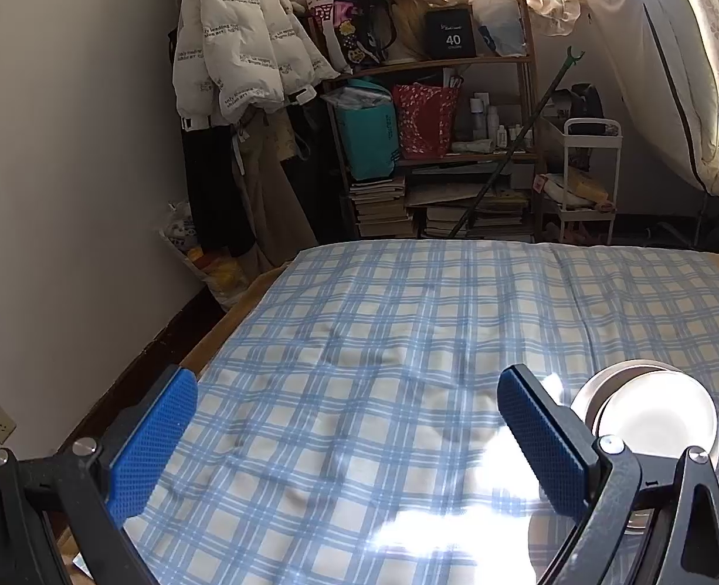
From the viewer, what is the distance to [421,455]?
1.100ft

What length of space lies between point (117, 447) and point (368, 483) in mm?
299

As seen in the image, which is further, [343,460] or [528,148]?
[528,148]

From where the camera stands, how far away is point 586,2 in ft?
2.347

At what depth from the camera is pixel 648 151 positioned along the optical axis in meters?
1.061

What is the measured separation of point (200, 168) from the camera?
40.17 inches

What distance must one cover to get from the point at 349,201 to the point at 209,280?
577 mm

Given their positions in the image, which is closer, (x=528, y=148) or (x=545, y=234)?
(x=528, y=148)

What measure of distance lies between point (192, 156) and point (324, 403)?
0.958 m

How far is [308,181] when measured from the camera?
1281 mm

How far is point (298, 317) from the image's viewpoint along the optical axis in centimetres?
56.2

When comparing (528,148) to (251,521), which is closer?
(251,521)

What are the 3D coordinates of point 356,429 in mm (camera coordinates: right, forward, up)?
(-3, 364, -145)

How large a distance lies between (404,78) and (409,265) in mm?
743

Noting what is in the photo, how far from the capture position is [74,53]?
0.664m

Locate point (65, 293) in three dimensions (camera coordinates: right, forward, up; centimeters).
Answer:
(-87.0, 81.4, -2.3)

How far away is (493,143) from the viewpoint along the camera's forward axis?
44.26 inches
